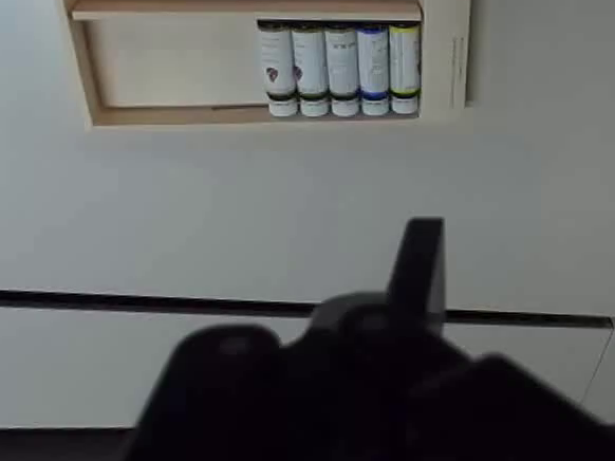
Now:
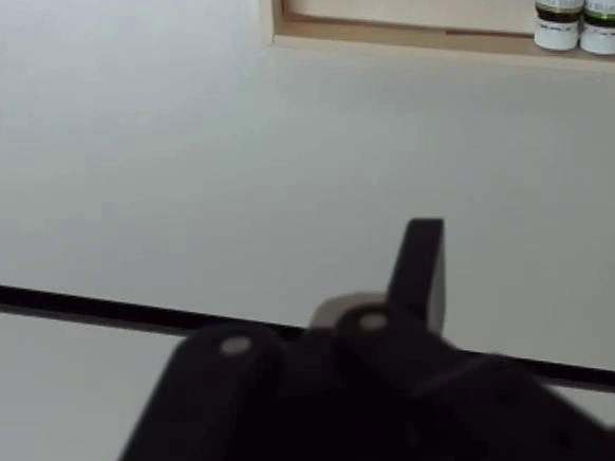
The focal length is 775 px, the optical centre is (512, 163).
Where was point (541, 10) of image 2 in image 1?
[269, 94]
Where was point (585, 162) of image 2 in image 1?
[327, 177]
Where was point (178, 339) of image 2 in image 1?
[65, 314]
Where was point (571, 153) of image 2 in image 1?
[315, 172]
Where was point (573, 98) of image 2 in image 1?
[309, 139]
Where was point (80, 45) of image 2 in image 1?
out of view
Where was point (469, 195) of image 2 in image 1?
[251, 204]
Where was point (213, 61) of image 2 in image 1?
[60, 140]
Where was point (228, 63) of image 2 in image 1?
[70, 140]
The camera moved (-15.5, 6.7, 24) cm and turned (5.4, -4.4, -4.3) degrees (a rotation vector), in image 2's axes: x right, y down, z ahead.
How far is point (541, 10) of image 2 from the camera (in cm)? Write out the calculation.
In image 1: (269, 94)
Lens distortion: small
With the camera's turn undone = (269, 94) rotated by (-5.4, 4.4, 4.3) degrees = (337, 152)
Parallax in x = 337 − 541 = -204 px
Pixels from centre = 337 − 512 = -175 px
Depth = (focal length × move right − pixels from centre × move ahead) ÷ parallax = (775 × (-15.5) − (-175) × 24) ÷ (-204) = (-12012.5 − (-4200)) ÷ (-204) = -7812.5 ÷ (-204) = 38.3 cm
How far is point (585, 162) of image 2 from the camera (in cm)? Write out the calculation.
In image 1: (327, 177)
Lens distortion: small
With the camera's turn undone = (327, 177) rotated by (-5.4, 4.4, 4.3) degrees = (385, 238)
Parallax in x = 385 − 585 = -200 px
Pixels from centre = 385 − 512 = -127 px
Depth = (focal length × move right − pixels from centre × move ahead) ÷ parallax = (775 × (-15.5) − (-127) × 24) ÷ (-200) = (-12012.5 − (-3048)) ÷ (-200) = -8964.5 ÷ (-200) = 44.8 cm
